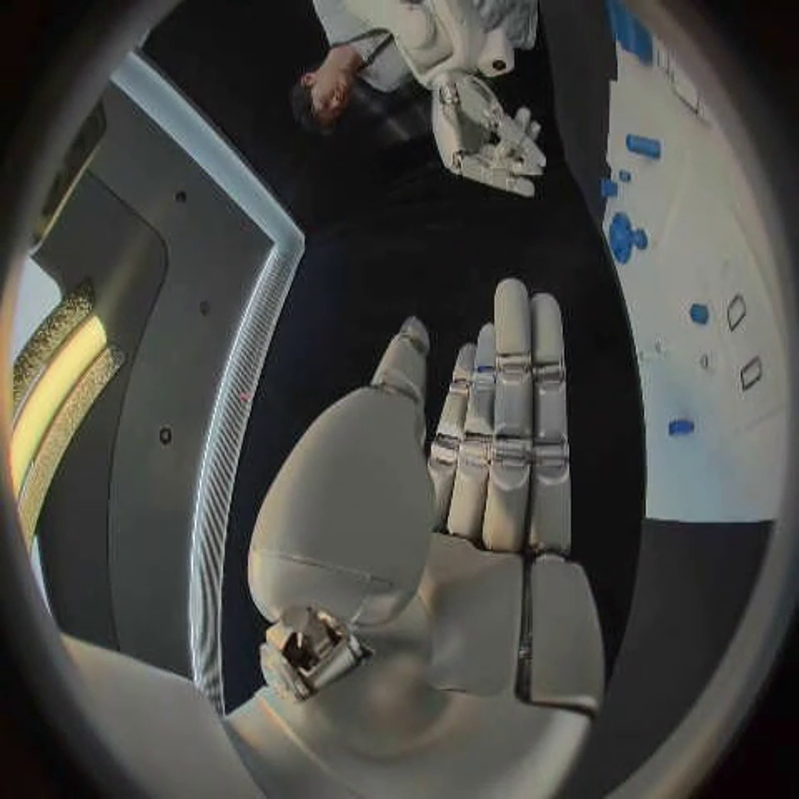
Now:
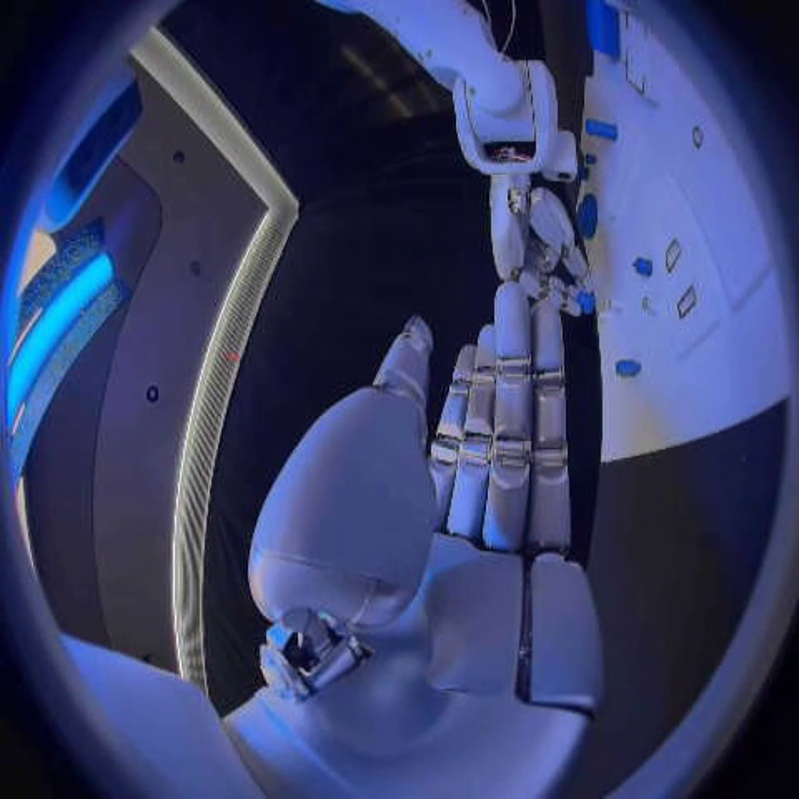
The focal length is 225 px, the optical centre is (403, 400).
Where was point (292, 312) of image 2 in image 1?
[303, 348]
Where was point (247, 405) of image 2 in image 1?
[261, 444]
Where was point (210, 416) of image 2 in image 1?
[225, 455]
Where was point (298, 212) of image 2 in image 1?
[305, 244]
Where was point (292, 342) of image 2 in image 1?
[304, 379]
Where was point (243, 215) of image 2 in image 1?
[250, 250]
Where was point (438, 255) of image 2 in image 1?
[450, 282]
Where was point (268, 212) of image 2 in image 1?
[275, 246]
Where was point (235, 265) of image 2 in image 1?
[244, 302]
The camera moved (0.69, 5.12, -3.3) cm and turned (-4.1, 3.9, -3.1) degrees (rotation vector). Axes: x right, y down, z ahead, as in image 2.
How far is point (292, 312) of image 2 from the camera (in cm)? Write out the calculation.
In image 1: (303, 348)
Lens distortion: too large to triangulate
Estimated depth ≈ 107.9 cm
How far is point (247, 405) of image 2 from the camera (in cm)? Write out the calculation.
In image 1: (261, 444)
Lens distortion: too large to triangulate
Estimated depth ≈ 104.7 cm
